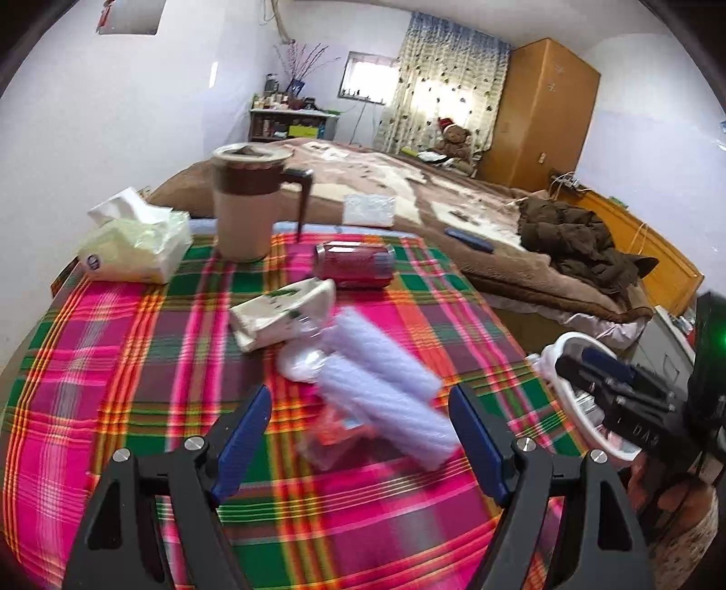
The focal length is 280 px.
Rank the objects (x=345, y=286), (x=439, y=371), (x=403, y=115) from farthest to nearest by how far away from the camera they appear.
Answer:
(x=403, y=115) > (x=345, y=286) > (x=439, y=371)

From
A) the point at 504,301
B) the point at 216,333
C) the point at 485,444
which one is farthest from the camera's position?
the point at 504,301

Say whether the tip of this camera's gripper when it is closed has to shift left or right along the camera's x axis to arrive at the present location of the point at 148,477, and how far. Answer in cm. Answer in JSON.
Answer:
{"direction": "left", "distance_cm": 6.3}

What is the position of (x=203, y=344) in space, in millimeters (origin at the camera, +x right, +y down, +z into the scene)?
(-135, 26, 217)

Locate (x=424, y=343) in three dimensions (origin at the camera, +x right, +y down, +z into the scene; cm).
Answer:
(6.7, 2.9, 27.7)

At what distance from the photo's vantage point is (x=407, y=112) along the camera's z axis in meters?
2.02

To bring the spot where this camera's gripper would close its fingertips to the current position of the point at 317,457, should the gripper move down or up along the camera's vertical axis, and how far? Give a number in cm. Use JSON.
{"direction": "down", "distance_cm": 5.4}

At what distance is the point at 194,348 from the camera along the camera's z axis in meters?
0.21

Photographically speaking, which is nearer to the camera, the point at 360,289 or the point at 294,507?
the point at 294,507

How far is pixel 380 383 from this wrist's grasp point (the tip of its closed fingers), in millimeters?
68

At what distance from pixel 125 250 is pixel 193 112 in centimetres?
165.0

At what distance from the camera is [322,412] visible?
0.20m

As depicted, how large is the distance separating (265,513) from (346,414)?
8.7 cm

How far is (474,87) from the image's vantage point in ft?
5.78

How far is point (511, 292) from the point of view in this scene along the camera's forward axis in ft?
2.02

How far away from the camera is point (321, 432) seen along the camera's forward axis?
0.531 ft

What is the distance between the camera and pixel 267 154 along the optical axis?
258 mm

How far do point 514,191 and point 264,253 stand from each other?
1.91 metres

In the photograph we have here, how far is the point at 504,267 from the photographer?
2.032 ft

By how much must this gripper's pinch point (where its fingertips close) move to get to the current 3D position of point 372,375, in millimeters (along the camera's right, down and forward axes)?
(10, 10, 73)

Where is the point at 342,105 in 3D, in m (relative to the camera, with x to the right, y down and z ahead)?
(-0.149, -1.949, 2.066)

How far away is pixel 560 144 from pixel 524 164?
1.292 ft

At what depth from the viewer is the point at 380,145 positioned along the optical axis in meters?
2.24

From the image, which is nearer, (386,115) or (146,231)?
(146,231)

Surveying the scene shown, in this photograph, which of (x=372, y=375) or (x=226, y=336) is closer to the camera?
(x=372, y=375)

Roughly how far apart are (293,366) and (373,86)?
2762 mm

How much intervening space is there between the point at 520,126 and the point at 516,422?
2.25 metres
